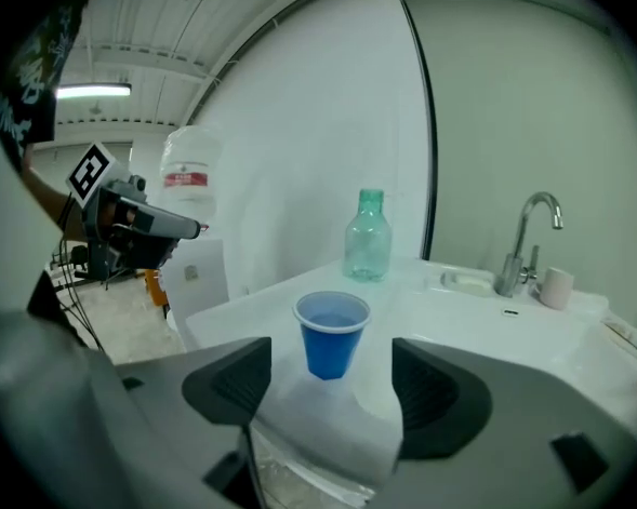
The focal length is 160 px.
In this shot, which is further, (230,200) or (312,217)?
(230,200)

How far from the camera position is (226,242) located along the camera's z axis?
127.7cm

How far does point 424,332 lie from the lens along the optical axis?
23.5 cm

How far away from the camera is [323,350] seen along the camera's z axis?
0.423ft

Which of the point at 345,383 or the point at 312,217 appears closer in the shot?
the point at 345,383

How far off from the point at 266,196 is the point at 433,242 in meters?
0.832

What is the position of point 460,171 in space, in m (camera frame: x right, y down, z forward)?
(0.505, -0.306, 0.434)

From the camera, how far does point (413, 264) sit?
45.9 centimetres

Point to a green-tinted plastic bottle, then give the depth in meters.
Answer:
[366, 238], 0.406 meters

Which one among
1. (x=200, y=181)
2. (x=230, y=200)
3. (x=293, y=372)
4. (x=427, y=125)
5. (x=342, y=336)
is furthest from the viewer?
(x=230, y=200)

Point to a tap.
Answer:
[512, 272]

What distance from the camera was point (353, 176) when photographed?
55.1cm

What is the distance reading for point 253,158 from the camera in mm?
895

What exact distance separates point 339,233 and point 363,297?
33.3 centimetres

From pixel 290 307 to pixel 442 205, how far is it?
23.80 inches

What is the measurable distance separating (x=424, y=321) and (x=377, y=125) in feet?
1.997

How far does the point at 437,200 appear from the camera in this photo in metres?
0.493

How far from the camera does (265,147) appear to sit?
0.815m

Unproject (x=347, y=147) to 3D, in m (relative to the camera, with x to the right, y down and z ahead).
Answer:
(0.105, -0.399, 0.541)

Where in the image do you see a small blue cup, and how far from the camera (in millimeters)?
[332, 334], 120 millimeters
